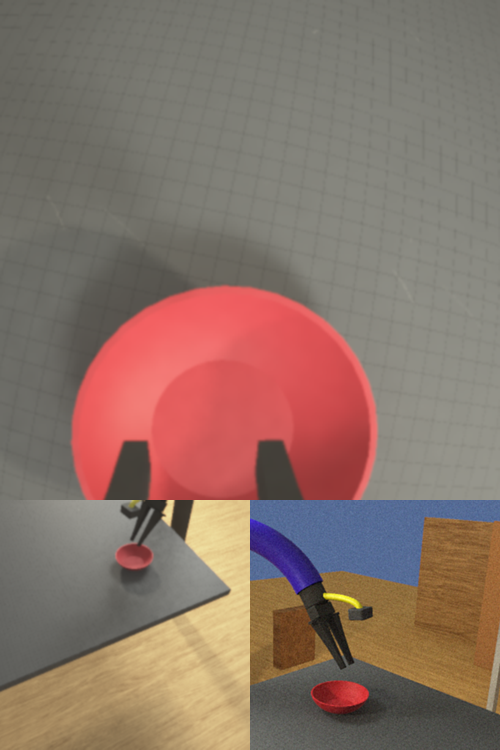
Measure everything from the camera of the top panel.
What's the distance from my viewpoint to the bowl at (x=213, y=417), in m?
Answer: About 0.193 meters
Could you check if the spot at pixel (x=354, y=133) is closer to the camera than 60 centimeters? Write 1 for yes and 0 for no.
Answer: 1
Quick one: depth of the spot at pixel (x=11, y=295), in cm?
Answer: About 19.8 centimeters
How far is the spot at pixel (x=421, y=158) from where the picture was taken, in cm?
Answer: About 24.9 centimeters
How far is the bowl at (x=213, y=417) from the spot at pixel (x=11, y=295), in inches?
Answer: About 4.8 inches
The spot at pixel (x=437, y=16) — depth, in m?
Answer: About 0.289 meters
